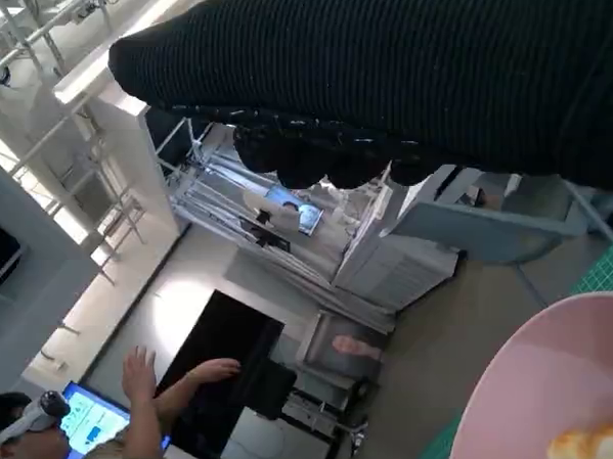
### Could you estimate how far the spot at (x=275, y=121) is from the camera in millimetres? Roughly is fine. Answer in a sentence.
The depth is 93 mm.

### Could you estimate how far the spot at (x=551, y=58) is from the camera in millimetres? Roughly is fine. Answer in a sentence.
The depth is 67 mm.

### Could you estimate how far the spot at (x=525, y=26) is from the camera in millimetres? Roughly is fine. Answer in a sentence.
The depth is 68 mm.

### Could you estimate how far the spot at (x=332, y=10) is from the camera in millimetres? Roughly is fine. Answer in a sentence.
The depth is 82 mm.

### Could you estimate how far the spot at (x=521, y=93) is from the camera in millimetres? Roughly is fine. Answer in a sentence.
The depth is 71 mm.

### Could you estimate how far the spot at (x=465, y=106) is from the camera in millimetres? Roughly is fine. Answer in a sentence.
The depth is 76 mm.

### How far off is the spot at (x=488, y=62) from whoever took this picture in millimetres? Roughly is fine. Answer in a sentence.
The spot at (x=488, y=62) sits about 72 mm away.

